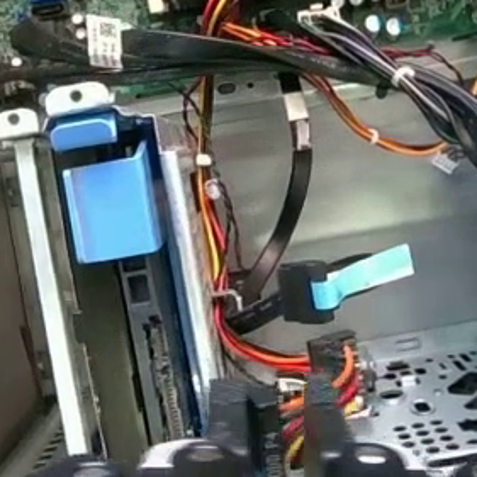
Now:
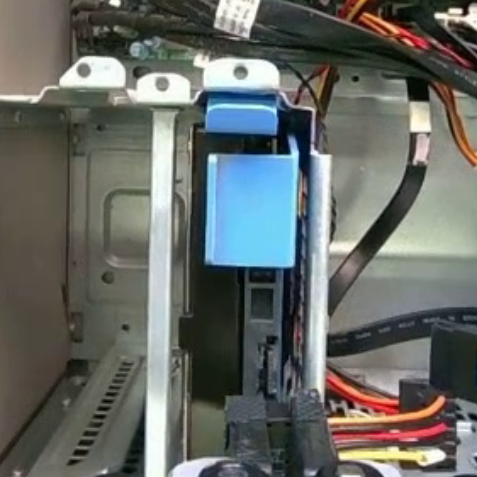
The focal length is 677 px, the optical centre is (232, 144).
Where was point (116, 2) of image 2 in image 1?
[17, 61]
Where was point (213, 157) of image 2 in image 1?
[67, 171]
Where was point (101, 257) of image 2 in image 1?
hidden
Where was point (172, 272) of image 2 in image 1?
[56, 277]
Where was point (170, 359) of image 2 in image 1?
[70, 352]
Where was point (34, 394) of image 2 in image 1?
[2, 428]
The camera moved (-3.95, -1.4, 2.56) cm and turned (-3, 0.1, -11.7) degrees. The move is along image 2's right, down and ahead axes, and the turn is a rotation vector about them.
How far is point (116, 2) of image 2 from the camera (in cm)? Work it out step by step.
Match in image 1: (17, 61)
Lens distortion: small
Without the rotation = (17, 61) rotated by (3, -0.1, 11.7) degrees = (39, -18)
Parallax in x = 39 - 116 = -77 px
Pixels from centre = 39 - 232 = -193 px
Depth = (focal length * move right - pixels from centre * move ahead) / parallax = (677 * (-3.95) - (-193) * 2.56) / (-77) = (-2674.15 - (-494.08)) / (-77) = -2180.07 / (-77) = 28.3 cm
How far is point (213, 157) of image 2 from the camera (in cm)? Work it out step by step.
Match in image 1: (67, 171)
Lens distortion: small
Without the rotation = (67, 171) rotated by (3, -0.1, 11.7) degrees = (67, 102)
Parallax in x = 67 - 213 = -146 px
Pixels from centre = 67 - 232 = -165 px
Depth = (focal length * move right - pixels from centre * move ahead) / parallax = (677 * (-3.95) - (-165) * 2.56) / (-146) = (-2674.15 - (-422.4)) / (-146) = -2251.75 / (-146) = 15.4 cm
